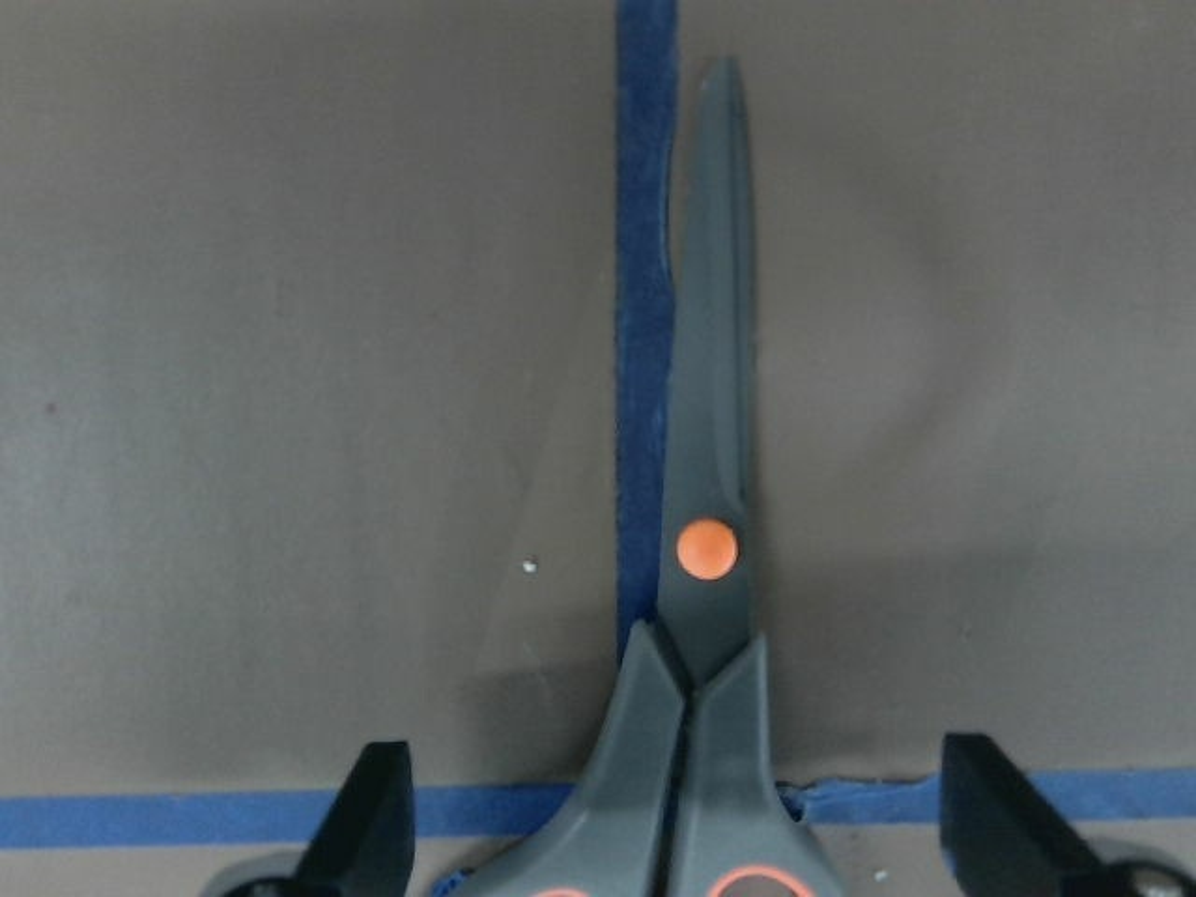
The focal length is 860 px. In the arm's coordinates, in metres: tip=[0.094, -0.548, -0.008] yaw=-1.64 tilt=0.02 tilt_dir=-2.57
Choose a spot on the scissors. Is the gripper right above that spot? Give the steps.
Scissors: at (675, 811)
Where the gripper would land: (669, 761)
Gap right in the image ≈ 0.001 m
Gap up in the image ≈ -0.008 m
Image right, in the arm's axes = (cos(yaw), sin(yaw)) = (cos(-1.64), sin(-1.64)) = (-0.069, -0.998)
Image up, in the arm's axes = (-sin(yaw), cos(yaw)) = (0.998, -0.069)
Move = gap right × image right + gap up × image up = 0.001 × (-0.069, -0.998) + (-0.008) × (0.998, -0.069) = (-0.008, 0.000) m
Target = tip + move = (0.094, -0.548) + (-0.008, 0.000) = (0.086, -0.548) m
Length of the move = √((-0.008)² + 0.000²) = 0.008 m
Lined up (within 0.02 m)? 0.008 < 0.02, so yes
